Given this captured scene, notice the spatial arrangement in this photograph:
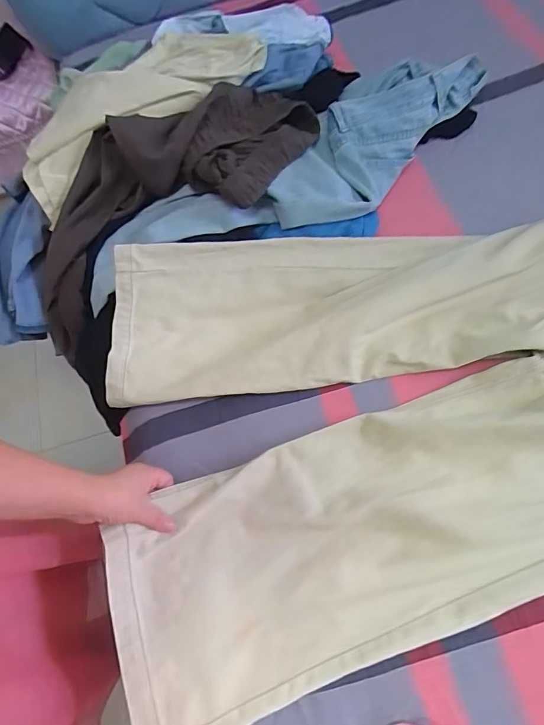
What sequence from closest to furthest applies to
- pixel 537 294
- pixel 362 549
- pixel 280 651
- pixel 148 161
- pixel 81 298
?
pixel 280 651 < pixel 362 549 < pixel 537 294 < pixel 148 161 < pixel 81 298

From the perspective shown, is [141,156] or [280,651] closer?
[280,651]

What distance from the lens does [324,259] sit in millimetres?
681

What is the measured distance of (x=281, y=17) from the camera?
76.8 centimetres

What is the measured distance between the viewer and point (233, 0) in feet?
3.148

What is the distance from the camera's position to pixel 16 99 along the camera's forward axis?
43.06 inches

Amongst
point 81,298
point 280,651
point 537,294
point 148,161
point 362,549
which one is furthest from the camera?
point 81,298

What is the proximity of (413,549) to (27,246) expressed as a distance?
80.0cm

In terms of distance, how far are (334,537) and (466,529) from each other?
158 mm

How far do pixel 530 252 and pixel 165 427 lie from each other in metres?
0.605

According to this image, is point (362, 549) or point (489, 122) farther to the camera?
point (489, 122)

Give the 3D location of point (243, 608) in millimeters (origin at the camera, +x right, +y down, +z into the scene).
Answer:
(-33, 291, 511)

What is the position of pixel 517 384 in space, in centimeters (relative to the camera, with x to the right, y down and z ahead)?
(33.7, 3.1, 59.5)

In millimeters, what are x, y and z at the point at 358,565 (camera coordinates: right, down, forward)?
(105, 249, 530)

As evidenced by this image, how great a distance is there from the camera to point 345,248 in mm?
680

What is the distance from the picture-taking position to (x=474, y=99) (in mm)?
785

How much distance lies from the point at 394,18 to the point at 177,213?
0.685m

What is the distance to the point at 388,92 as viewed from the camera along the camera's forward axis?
2.341 ft

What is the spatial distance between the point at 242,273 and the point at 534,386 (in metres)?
0.451

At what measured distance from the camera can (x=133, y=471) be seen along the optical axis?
49.9 cm

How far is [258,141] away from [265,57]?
0.543 ft

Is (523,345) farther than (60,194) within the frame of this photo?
No

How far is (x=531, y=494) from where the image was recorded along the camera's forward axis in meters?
0.533
